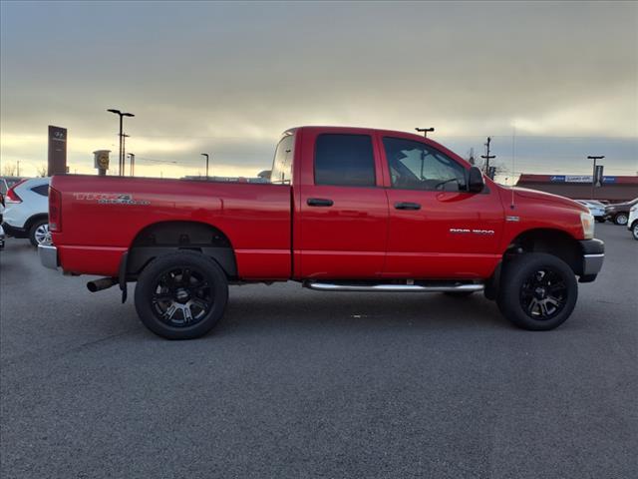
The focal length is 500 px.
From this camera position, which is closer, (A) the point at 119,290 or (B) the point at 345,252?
(B) the point at 345,252

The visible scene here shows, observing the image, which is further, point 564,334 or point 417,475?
point 564,334

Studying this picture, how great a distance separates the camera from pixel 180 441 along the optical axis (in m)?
3.04

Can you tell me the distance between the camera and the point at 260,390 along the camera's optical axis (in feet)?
12.5

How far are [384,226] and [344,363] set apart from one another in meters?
1.54

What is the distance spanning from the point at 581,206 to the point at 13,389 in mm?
5810

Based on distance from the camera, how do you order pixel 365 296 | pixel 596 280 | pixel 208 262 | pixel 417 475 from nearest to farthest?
pixel 417 475 < pixel 208 262 < pixel 365 296 < pixel 596 280

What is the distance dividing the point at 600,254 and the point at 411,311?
226 cm

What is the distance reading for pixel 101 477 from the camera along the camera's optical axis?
105 inches

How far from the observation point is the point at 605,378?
4.18 metres

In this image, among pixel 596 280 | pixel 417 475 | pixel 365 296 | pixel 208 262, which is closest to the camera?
pixel 417 475

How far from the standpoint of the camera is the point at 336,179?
5.28 meters

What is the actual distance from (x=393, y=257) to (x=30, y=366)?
3.50 m

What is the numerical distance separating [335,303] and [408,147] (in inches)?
92.8

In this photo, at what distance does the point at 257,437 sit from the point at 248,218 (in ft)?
8.00

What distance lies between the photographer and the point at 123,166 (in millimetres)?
46344

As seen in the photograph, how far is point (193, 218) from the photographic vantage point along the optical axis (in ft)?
16.4

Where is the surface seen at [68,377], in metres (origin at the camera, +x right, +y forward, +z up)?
(-2.00, 4.03, -1.10)

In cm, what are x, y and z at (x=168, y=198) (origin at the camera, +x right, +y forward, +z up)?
(-147, 494, 40)

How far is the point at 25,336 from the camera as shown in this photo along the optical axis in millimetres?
5117

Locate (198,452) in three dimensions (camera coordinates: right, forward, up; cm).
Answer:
(-70, 292, -123)

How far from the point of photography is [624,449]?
9.91 feet

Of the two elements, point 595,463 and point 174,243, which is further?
point 174,243
